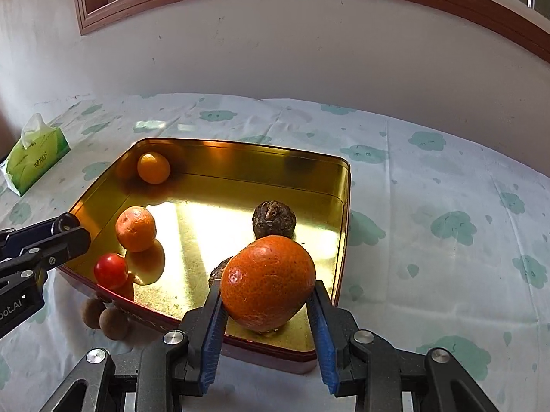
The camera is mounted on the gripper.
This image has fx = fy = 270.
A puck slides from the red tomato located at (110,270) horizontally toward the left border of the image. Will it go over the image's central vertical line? no
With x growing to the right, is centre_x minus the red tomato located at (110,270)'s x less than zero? no
